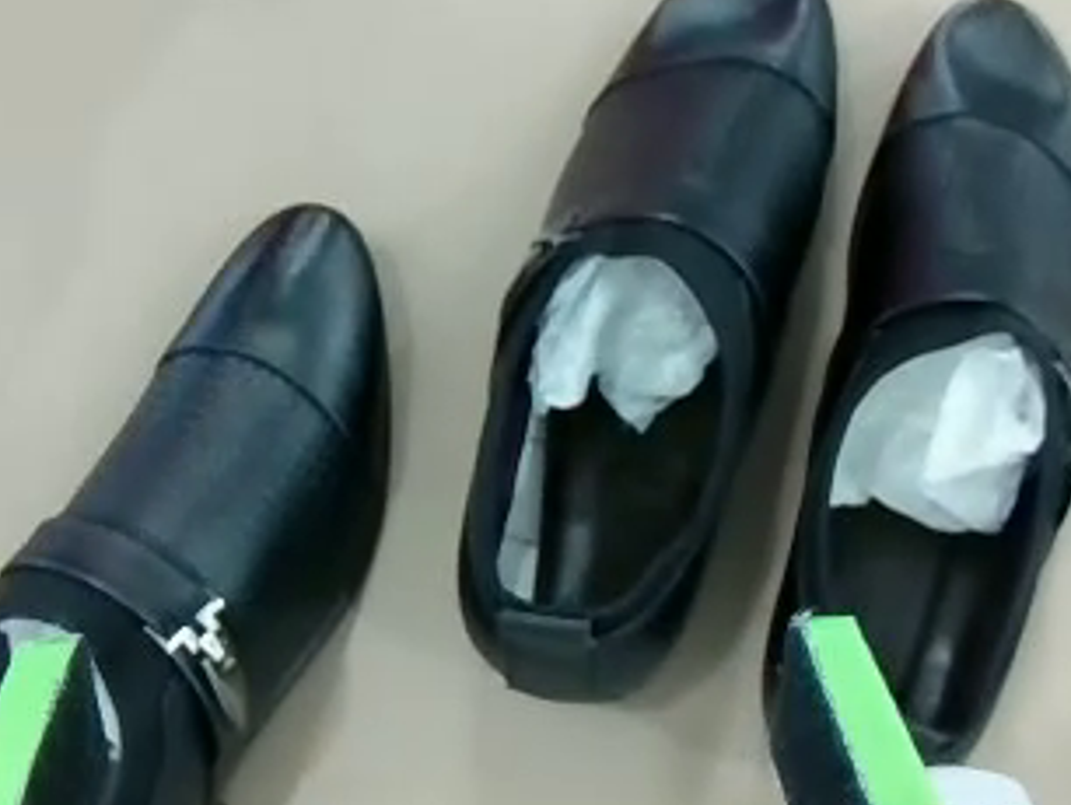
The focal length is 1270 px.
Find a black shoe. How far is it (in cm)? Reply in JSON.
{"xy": [204, 558], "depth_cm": 36.2}
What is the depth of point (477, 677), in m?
0.400
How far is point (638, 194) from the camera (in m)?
0.360
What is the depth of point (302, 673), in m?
0.403
